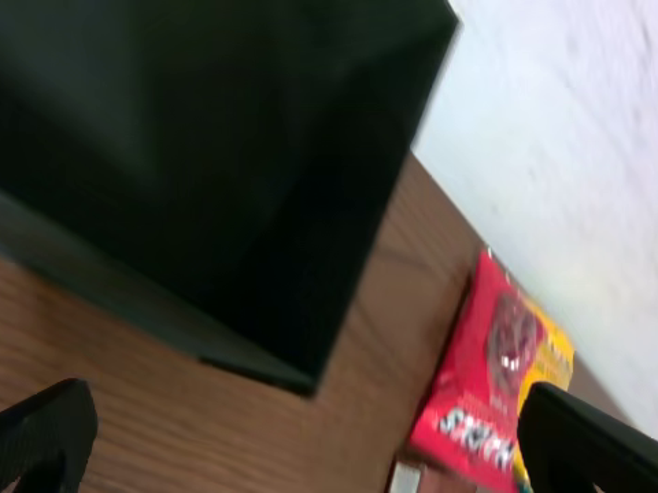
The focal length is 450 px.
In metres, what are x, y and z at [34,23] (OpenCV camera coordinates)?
(-0.113, -0.086, 0.164)

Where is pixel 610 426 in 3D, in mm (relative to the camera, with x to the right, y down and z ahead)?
(45, 29, 73)

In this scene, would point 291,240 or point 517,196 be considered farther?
point 517,196

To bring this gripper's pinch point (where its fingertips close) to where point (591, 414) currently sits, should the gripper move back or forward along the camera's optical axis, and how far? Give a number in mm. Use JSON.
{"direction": "back", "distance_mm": 18}

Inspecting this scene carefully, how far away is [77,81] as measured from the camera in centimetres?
17.3

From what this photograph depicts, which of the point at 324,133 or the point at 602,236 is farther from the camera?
the point at 602,236

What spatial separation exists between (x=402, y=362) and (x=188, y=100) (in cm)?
22.2

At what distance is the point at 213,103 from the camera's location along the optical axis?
21.7 centimetres

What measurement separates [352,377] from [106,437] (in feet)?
0.49

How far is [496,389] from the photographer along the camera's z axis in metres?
0.36

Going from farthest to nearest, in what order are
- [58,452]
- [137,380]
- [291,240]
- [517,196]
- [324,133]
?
[517,196] > [324,133] > [291,240] > [137,380] > [58,452]

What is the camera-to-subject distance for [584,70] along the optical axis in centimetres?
25.8

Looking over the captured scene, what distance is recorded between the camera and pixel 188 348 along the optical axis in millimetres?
196

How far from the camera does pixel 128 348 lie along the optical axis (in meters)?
0.18

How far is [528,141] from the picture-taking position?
31.4 cm

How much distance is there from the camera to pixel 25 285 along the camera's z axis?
0.16m

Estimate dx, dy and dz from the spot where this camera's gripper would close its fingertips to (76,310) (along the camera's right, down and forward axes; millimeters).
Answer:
(-95, -9, 76)

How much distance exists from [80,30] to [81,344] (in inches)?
5.02

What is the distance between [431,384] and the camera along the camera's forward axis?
13.46 inches

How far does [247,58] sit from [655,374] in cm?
59.8

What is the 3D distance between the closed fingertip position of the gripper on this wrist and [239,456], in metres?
0.15

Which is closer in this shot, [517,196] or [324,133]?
[324,133]

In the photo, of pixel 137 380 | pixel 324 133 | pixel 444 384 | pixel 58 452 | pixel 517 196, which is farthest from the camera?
pixel 517 196

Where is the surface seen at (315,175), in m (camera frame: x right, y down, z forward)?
(-0.007, -0.037, 0.235)

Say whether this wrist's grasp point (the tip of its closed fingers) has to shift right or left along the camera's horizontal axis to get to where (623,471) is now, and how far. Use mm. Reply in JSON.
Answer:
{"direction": "right", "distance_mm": 49}

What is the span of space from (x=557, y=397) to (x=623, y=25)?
0.23m

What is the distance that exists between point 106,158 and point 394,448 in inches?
10.18
